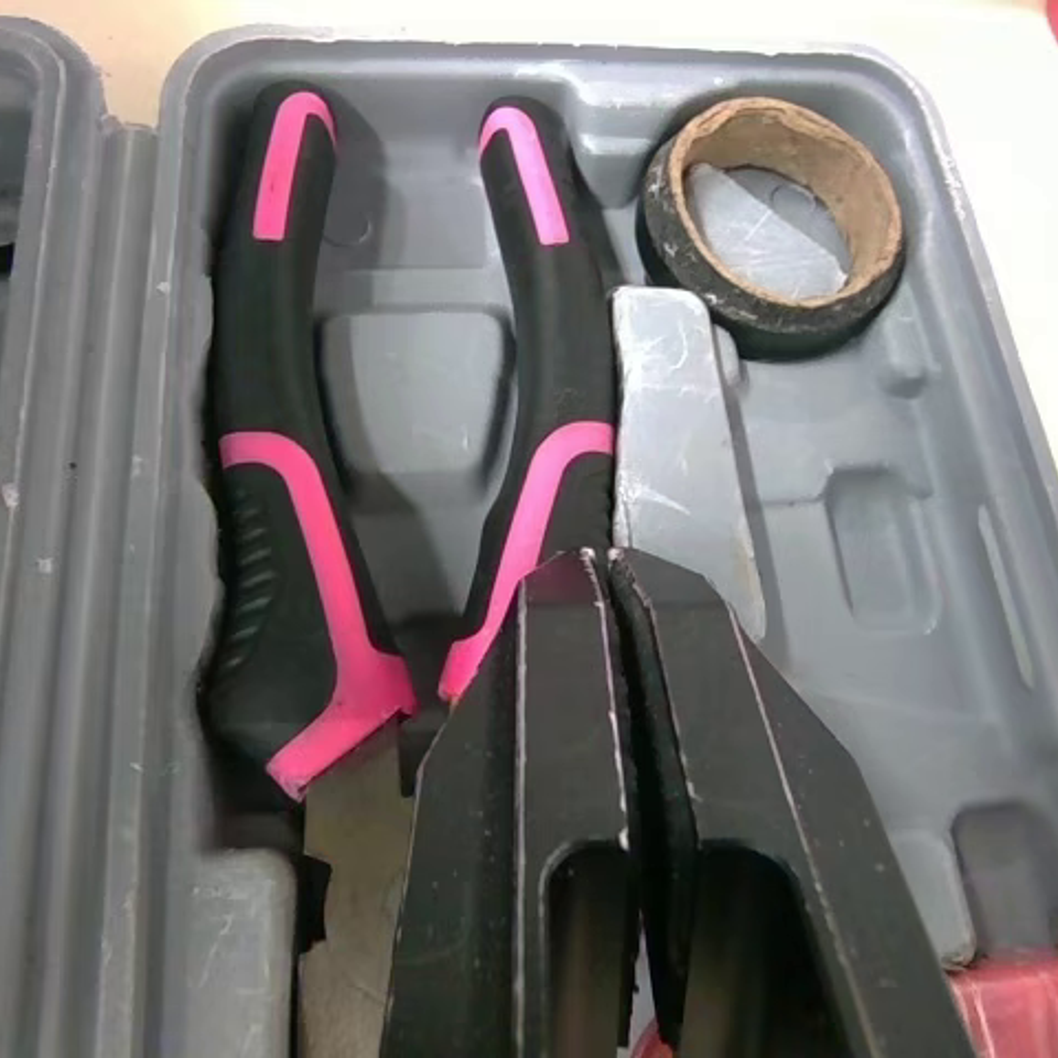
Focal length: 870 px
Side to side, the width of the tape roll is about 4 centimetres.
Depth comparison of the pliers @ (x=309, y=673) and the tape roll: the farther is the tape roll.
